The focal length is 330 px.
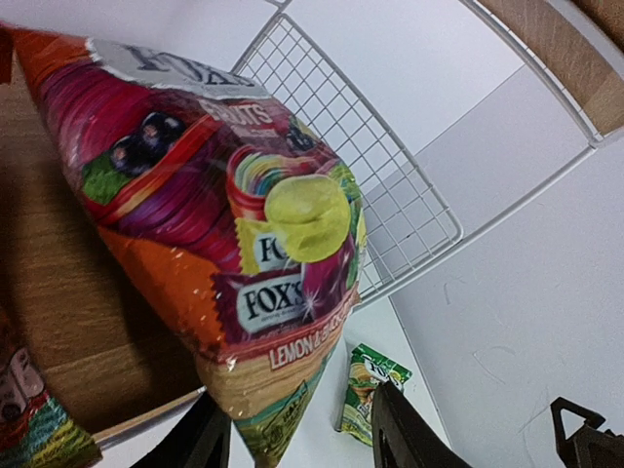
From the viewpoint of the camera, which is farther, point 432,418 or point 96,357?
point 432,418

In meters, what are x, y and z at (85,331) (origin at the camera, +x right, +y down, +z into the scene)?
(-0.067, 0.032, 0.084)

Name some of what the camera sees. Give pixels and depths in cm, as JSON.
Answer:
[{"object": "red-magenta bag", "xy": [225, 205], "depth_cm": 8.0}]

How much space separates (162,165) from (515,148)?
68.7 cm

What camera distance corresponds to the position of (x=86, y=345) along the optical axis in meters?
0.081

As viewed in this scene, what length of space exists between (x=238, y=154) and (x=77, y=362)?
0.257 feet

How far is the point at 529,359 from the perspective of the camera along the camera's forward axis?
1.654 feet

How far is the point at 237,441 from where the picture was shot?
0.322 m

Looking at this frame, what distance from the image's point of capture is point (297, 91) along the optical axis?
452mm

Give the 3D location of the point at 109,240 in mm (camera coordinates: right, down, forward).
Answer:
(-44, 3, 67)

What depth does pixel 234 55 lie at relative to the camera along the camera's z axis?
0.372 m

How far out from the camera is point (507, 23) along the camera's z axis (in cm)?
11.4

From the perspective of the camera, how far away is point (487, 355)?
0.569m

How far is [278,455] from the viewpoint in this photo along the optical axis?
8.0cm

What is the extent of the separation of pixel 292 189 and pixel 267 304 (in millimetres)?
37

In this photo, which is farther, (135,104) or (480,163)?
(480,163)

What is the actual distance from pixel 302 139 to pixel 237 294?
0.073 meters
